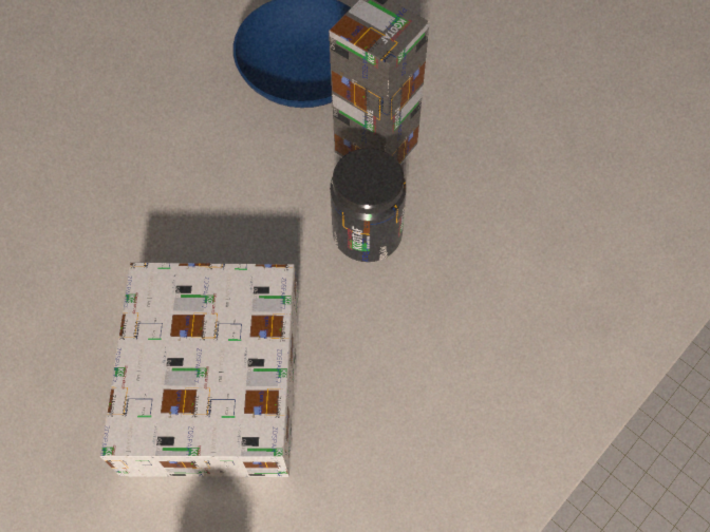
Prompt: I'd like the distance from the camera to the bowl at pixel 288,51. Report lengths in centimetres.
Response: Approx. 107 cm.

Prompt: Give me the depth of the jar at pixel 368,204. Report lengths in centimetres.
Response: Approx. 84 cm.

Prompt: What's the depth to the box at pixel 204,372 in centimetres?
Response: Approx. 81 cm.

Prompt: Under 60 cm from the camera, the point at 280,90? Write 1 for yes and 0 for no.
Response: 0

Prompt: How far away from the viewer does the point at 363,128 sit in centimetres?
Response: Approx. 92 cm.

Prompt: Report the depth value at the point at 90,184. Report lengths in centimetres.
Response: Approx. 99 cm.

Prompt: I'd like the distance from the camera to the point at 595,316. Report lengths in centimetres.
Response: Approx. 91 cm.

